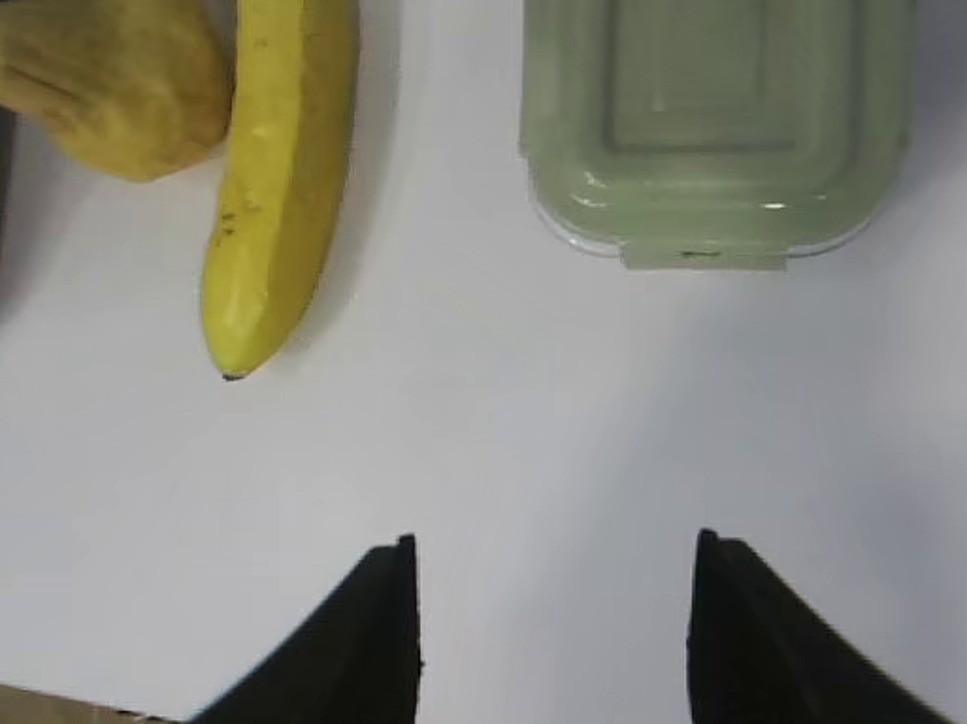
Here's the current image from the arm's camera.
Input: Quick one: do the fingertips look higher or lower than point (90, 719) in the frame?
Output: Higher.
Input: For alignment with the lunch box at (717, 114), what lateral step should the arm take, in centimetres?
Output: 4.8 cm right.
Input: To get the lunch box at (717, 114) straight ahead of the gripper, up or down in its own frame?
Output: Up.
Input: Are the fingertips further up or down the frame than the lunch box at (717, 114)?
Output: Down.
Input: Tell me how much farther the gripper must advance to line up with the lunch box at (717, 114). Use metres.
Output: 0.156 m.
